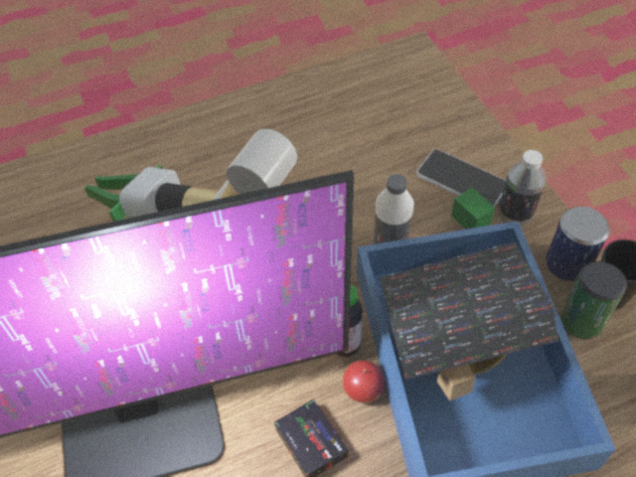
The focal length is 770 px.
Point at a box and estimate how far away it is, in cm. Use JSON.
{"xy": [311, 439], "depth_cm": 106.2}
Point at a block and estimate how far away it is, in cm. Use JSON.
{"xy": [472, 210], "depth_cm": 126.7}
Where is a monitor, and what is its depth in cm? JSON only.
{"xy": [169, 321], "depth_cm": 90.2}
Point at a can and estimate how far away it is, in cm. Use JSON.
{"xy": [592, 299], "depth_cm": 108.8}
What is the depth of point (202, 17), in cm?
272.9
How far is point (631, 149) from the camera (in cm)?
232.7
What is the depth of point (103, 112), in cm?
245.7
